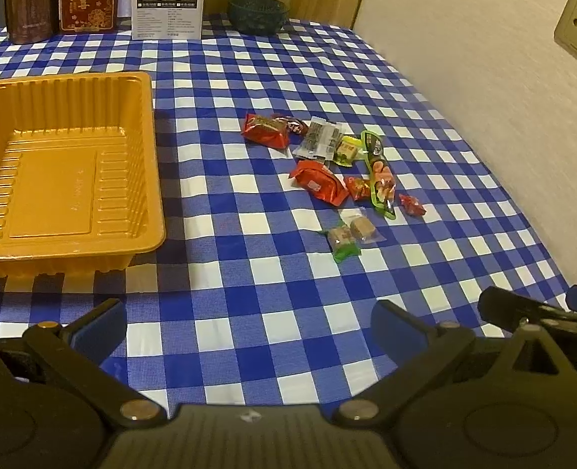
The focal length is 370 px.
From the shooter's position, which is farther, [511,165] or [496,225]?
[511,165]

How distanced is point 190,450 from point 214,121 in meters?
0.460

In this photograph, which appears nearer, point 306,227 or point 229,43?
point 306,227

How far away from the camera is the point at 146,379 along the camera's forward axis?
24.6 cm

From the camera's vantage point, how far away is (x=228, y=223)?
1.182 feet

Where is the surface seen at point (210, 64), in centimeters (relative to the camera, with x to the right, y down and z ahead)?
(-12.5, -28.1, 56.5)

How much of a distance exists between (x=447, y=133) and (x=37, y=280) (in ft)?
2.059

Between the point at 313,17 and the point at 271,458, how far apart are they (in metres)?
0.939

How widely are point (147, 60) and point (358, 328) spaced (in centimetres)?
51.8

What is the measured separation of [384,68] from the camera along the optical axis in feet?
2.355

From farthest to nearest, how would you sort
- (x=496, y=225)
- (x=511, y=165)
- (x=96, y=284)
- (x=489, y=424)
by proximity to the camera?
1. (x=511, y=165)
2. (x=496, y=225)
3. (x=96, y=284)
4. (x=489, y=424)

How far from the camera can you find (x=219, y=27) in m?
0.678

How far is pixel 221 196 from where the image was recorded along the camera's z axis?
1.250ft

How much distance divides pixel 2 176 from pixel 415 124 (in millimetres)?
603

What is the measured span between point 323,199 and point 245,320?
171mm

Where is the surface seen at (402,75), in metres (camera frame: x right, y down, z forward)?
(0.251, -0.333, 0.722)

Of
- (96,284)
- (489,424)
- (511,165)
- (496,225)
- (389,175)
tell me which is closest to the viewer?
(489,424)

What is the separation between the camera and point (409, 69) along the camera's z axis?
0.700m

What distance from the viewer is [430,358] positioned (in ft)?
0.260

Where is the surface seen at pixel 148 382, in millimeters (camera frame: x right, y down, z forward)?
(-99, 110, 245)

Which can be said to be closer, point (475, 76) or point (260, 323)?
point (260, 323)

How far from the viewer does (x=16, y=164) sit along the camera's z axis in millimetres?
334

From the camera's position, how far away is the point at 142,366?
252mm
